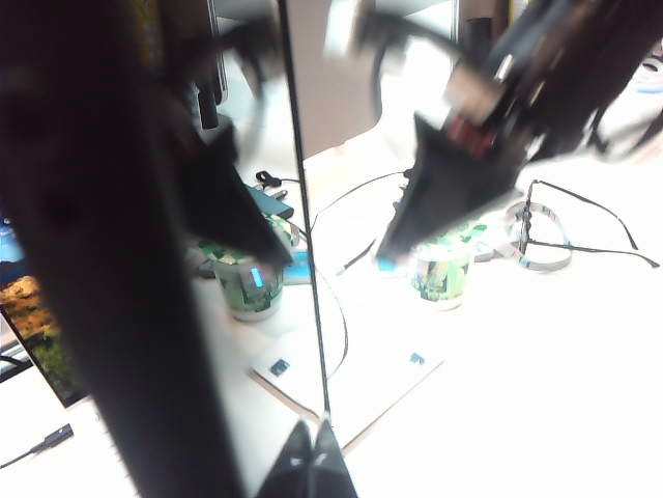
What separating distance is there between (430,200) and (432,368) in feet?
0.80

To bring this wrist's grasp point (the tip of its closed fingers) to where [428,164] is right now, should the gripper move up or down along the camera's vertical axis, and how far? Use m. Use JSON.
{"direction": "up", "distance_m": 0.079}

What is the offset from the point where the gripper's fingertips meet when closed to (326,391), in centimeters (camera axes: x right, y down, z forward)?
(-0.3, 8.8, 32.4)

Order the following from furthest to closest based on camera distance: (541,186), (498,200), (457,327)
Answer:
(541,186) > (457,327) > (498,200)

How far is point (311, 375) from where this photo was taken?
1.446 ft

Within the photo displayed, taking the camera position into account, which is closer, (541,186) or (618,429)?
(618,429)

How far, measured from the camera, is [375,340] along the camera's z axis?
466 millimetres

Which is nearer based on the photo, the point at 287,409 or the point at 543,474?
the point at 543,474

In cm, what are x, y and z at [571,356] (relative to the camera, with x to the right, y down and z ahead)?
(21.1, 9.7, 43.1)

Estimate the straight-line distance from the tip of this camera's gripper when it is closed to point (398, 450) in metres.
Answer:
0.31

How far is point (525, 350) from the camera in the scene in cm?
44.3

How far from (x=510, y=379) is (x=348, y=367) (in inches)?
5.70

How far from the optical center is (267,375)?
447mm

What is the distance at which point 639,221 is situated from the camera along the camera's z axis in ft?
1.90

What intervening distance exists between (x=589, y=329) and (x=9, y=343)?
2.033 ft

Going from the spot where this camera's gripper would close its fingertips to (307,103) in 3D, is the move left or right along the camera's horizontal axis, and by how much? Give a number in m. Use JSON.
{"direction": "left", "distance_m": 0.042}

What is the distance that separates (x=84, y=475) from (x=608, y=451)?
0.42 meters

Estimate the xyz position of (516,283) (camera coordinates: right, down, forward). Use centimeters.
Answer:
(19.3, 3.7, 51.7)

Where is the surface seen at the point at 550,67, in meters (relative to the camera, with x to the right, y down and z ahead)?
(0.088, -0.076, 0.198)

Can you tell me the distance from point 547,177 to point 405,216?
0.53 meters

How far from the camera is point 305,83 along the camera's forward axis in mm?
718

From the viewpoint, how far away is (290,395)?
16.74 inches

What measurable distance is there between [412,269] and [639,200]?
0.36 meters

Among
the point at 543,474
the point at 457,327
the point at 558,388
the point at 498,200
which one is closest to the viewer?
the point at 498,200

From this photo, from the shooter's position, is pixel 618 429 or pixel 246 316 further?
pixel 246 316

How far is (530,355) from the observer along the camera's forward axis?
437 mm

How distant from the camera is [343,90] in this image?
77.3cm
